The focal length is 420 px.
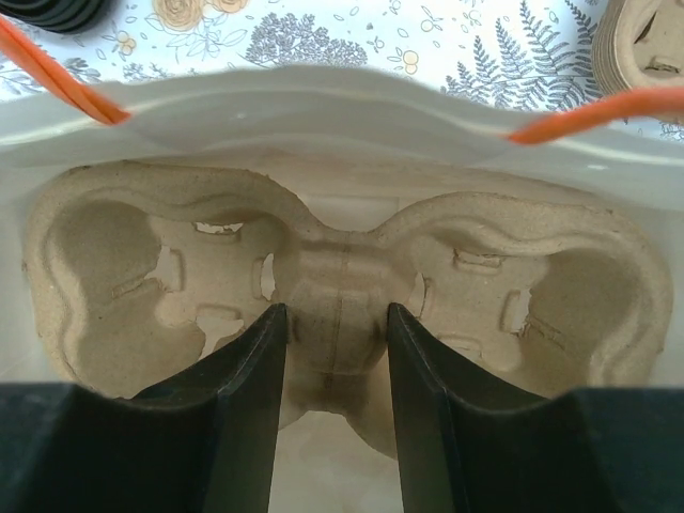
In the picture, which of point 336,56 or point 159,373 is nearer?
point 159,373

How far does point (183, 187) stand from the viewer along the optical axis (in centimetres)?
13.2

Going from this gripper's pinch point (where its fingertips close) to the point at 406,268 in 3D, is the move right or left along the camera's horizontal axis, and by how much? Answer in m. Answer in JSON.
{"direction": "right", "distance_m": 0.025}

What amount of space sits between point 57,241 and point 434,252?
0.132 meters

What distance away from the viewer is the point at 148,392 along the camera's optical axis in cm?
7.2

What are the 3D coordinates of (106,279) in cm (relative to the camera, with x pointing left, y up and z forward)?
(8.9, -0.7, 15.8)

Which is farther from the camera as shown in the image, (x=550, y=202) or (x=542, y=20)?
(x=542, y=20)

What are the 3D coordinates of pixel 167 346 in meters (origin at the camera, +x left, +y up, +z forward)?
(0.075, -0.037, 0.178)

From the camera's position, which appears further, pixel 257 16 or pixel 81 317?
pixel 257 16

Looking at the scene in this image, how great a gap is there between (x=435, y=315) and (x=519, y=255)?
0.173ft

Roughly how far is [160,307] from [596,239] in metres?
0.168

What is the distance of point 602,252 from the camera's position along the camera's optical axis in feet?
0.433

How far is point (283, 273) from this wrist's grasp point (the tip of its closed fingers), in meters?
0.026

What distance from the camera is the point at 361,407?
154 mm

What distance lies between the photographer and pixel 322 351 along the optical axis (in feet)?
0.476

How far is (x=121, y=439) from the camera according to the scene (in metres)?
0.042

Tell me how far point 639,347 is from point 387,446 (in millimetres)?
92

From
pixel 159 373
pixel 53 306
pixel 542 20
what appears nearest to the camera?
pixel 53 306

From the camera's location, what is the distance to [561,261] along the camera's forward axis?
0.152 metres

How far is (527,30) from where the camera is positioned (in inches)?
11.60

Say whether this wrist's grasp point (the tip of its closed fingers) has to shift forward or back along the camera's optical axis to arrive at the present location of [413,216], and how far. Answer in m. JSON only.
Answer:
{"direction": "back", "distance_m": 0.021}

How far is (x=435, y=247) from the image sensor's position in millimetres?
153

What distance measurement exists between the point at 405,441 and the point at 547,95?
0.292m

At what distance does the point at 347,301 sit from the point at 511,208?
59 millimetres

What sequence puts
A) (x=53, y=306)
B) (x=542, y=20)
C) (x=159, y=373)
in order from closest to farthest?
1. (x=53, y=306)
2. (x=159, y=373)
3. (x=542, y=20)

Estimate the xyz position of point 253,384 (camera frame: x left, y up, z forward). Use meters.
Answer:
(0.018, -0.025, 0.086)

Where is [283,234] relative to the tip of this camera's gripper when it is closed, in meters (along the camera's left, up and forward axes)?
(0.020, 0.029, 0.001)
